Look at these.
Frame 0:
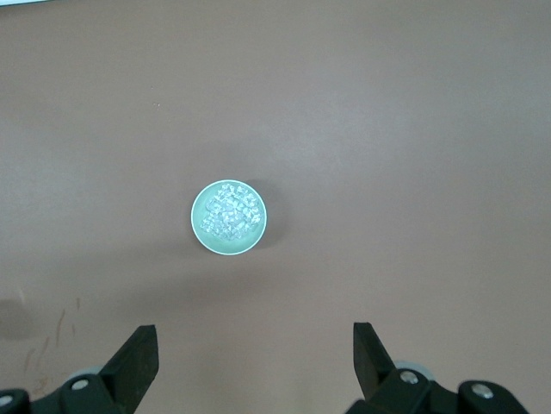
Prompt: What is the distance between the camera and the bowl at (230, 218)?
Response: 24.2 inches

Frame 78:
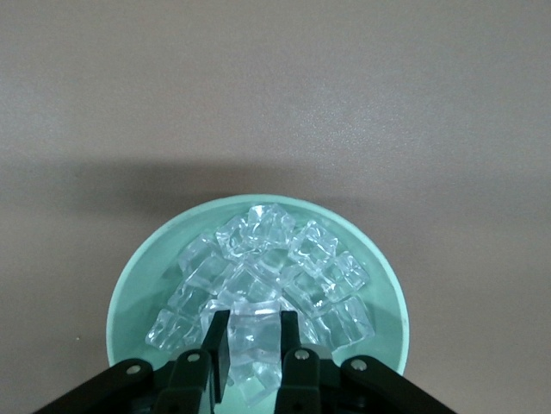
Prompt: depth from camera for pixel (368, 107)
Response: 7.2 inches

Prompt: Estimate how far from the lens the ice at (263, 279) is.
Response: 6.6 inches

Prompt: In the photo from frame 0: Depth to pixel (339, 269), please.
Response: 25.7 inches

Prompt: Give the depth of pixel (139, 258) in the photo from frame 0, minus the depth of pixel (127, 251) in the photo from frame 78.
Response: 17.9 inches

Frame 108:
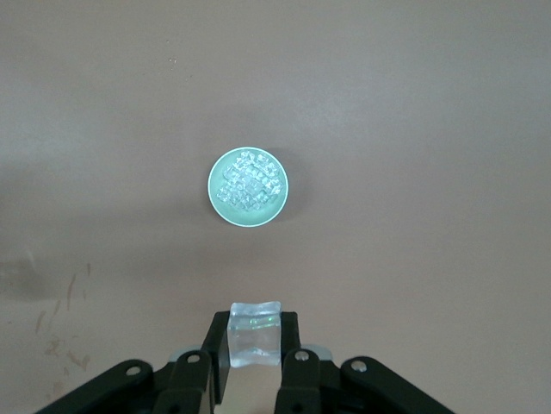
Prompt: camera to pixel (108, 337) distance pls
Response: 26.2 inches

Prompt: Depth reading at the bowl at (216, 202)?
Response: 22.6 inches

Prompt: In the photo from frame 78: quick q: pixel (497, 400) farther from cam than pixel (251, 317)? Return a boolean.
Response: true

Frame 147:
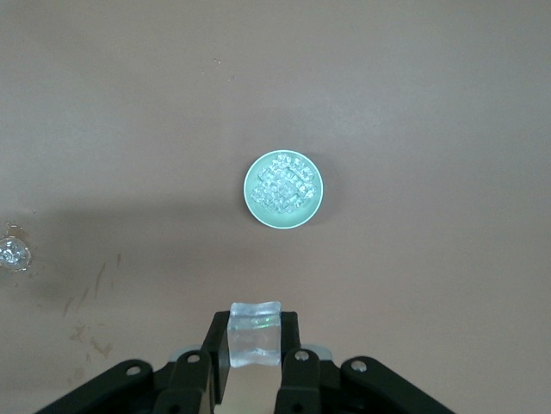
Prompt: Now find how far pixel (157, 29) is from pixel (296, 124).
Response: 11.6 inches

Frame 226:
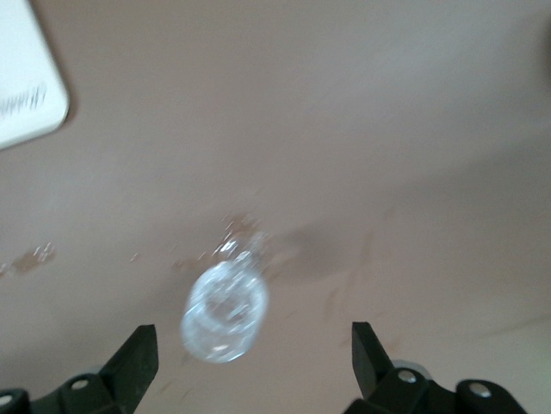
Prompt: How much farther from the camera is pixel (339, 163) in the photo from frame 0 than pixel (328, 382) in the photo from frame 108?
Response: 20.8 inches

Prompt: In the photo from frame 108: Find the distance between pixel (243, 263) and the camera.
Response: 25.0 inches

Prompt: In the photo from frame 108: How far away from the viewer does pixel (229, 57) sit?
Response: 22.4 inches

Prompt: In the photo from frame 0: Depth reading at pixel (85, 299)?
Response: 25.8 inches

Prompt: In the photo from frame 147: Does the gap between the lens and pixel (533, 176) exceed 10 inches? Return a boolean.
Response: true

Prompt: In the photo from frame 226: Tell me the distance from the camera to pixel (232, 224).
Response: 18.9 inches

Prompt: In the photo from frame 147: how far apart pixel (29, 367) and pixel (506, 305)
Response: 38.6 inches

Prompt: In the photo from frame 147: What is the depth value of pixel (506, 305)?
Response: 25.0 inches

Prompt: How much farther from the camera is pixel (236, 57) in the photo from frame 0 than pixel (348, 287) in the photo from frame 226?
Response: 4.9 inches

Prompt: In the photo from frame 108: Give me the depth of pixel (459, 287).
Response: 25.2 inches

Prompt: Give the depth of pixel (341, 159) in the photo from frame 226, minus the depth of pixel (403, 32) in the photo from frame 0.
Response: -6.3 inches

